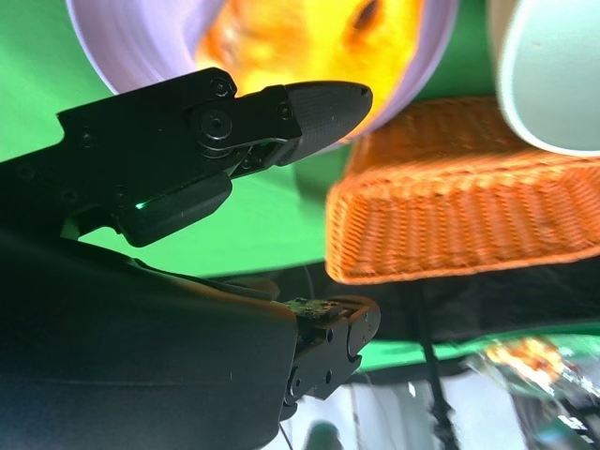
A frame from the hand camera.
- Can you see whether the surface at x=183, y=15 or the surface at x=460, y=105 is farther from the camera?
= surface at x=460, y=105
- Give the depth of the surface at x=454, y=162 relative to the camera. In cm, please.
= 23.2
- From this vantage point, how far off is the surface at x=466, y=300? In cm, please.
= 82.8
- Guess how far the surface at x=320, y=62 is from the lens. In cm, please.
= 20.3
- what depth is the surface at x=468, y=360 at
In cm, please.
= 98.8
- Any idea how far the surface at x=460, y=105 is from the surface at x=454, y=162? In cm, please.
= 7.6
